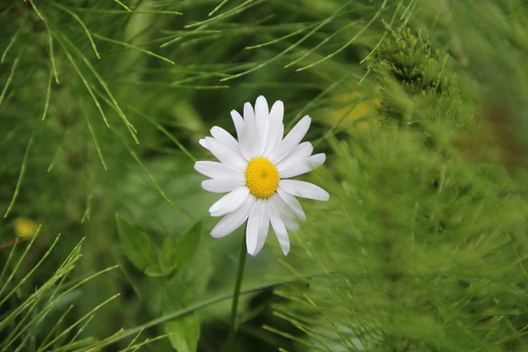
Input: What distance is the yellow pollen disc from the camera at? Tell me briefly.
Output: It's roughly 26 centimeters from the lens.
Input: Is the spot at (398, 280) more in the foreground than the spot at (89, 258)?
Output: yes
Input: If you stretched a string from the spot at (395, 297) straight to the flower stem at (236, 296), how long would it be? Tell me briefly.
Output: Around 5 centimeters.
